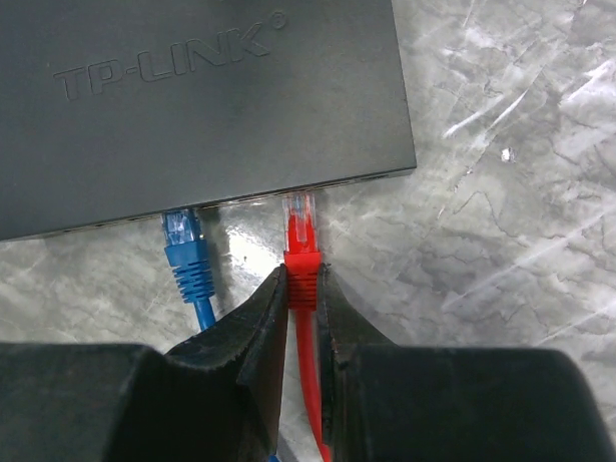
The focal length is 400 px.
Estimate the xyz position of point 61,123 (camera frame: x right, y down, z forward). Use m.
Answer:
(-0.087, -0.038, 0.140)

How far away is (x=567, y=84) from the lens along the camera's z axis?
13.4 cm

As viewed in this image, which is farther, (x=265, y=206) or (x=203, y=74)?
(x=265, y=206)

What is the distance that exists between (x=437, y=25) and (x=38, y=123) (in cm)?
14.8

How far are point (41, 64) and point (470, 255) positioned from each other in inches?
6.61

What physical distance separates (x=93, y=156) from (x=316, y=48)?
0.279ft

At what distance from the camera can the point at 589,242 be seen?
0.14 metres

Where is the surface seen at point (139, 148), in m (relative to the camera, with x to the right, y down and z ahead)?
(-0.058, -0.028, 0.135)

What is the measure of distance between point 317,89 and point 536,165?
8.2 centimetres

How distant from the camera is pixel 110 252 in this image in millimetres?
167

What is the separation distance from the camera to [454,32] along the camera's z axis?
139 millimetres

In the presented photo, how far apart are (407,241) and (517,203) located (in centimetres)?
4.1

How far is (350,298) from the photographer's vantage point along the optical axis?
0.494 feet

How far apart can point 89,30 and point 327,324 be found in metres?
0.13

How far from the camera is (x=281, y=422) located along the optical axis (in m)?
0.16

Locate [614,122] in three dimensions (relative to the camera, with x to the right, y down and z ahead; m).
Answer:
(0.106, -0.037, 0.132)

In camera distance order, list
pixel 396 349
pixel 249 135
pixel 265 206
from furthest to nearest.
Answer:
1. pixel 265 206
2. pixel 249 135
3. pixel 396 349

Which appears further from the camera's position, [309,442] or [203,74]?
[309,442]

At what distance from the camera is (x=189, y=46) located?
5.13 inches

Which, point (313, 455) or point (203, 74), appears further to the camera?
point (313, 455)

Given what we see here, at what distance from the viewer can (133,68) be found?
13.4cm

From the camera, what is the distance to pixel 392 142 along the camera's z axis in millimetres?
121

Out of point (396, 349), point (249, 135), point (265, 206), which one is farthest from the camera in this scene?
point (265, 206)
